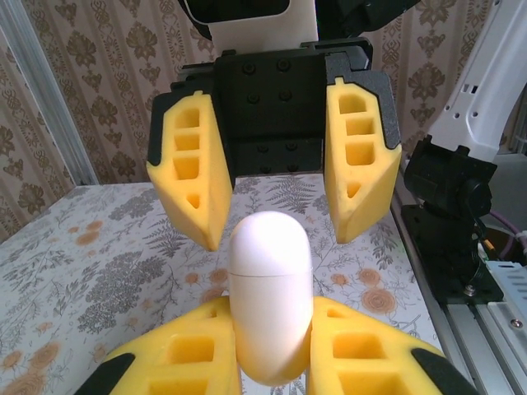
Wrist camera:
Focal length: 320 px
Q: i need the depth for the lid
A: About 0.074 meters.
Q: Find the true width of the lid.
A: About 0.019 meters.
